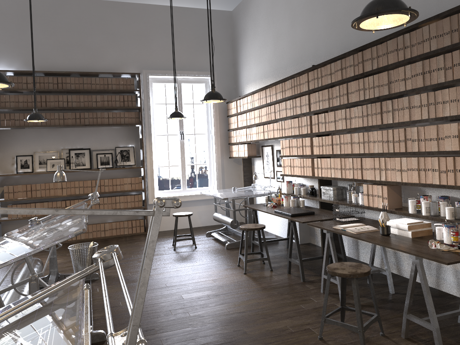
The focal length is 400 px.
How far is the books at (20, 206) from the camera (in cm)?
683.6
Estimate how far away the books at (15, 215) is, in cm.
680.8
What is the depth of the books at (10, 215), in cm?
678.3
